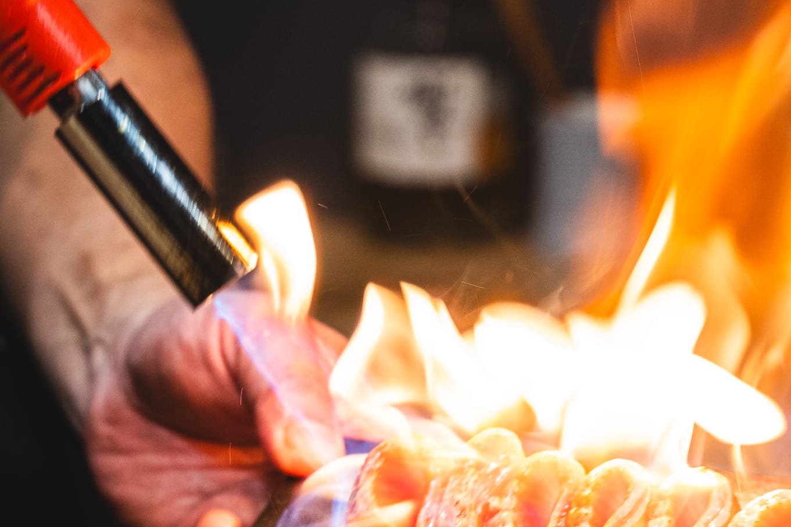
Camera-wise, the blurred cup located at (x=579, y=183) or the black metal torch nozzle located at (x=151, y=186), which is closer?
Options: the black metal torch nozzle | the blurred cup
the black metal torch nozzle
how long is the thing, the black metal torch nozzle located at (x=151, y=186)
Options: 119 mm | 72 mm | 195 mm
72 mm
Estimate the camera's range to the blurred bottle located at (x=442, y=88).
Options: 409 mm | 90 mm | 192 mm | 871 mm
871 mm
